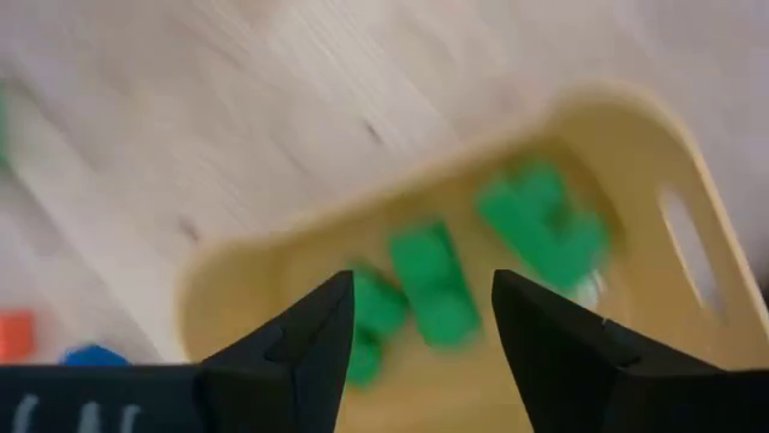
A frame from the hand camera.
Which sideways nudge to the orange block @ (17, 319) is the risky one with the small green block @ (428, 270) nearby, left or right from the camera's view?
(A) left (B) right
B
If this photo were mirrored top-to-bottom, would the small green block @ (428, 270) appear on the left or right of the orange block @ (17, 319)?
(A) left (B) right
B
